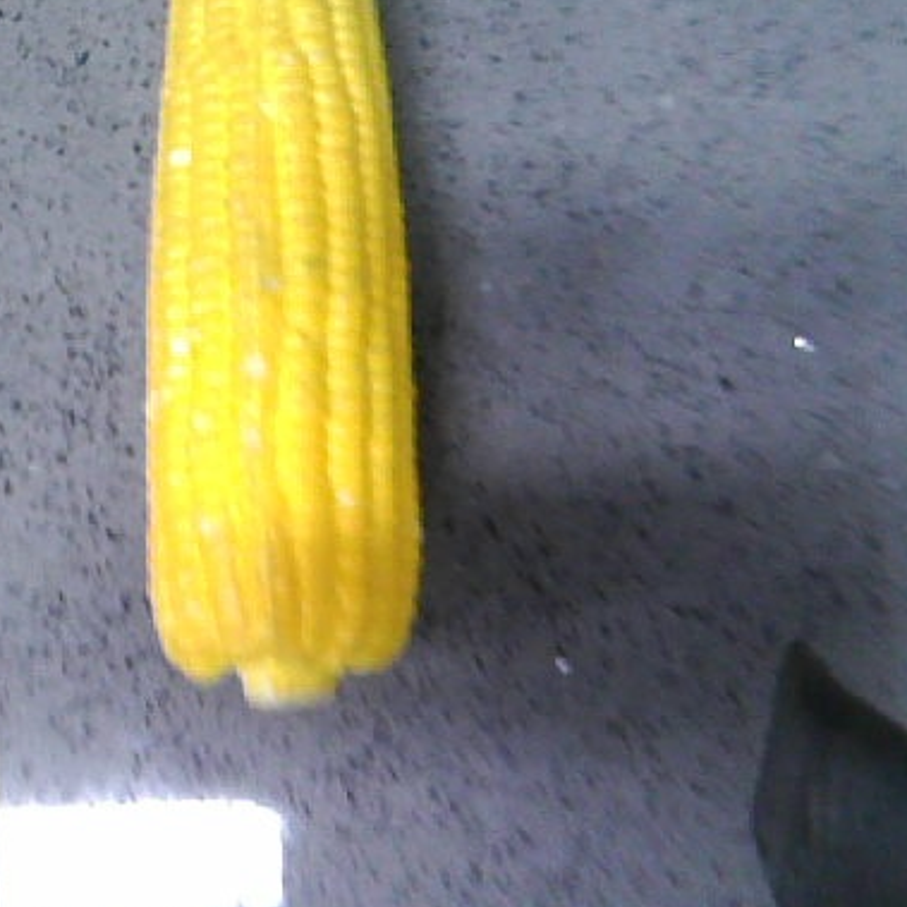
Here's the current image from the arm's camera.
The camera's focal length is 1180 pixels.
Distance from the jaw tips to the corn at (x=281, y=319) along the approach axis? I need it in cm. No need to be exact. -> About 11 centimeters.
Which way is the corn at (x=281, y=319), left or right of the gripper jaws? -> Left.
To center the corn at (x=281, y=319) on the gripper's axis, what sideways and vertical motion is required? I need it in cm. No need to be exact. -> Left: 2 centimeters; up: 2 centimeters.
